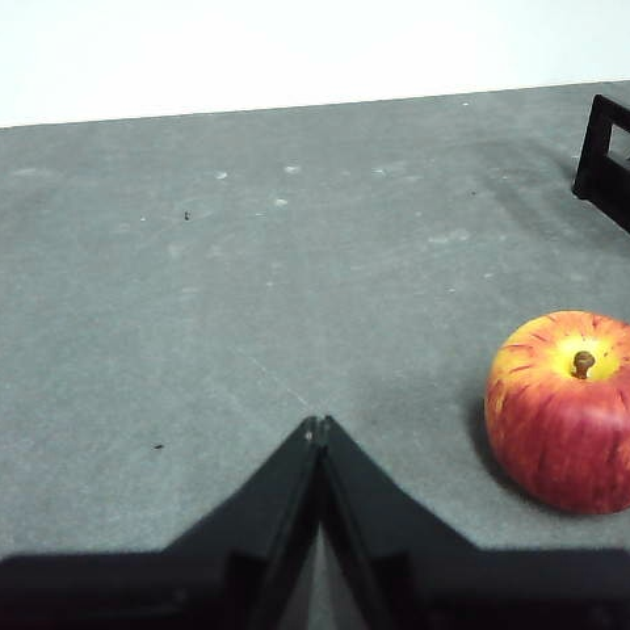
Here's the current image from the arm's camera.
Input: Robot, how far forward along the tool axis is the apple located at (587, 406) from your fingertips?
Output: 77 mm
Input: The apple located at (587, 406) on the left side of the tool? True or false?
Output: False
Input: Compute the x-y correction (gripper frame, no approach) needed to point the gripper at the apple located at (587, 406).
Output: Right: 92 mm, then down: 30 mm
